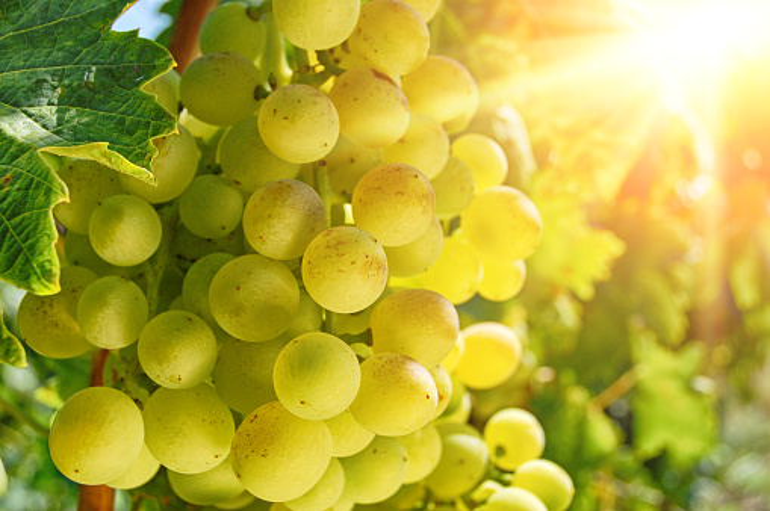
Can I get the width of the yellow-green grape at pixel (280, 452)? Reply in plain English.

roughly 1.8 cm

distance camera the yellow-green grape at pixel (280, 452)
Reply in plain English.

That's 18.4 cm.

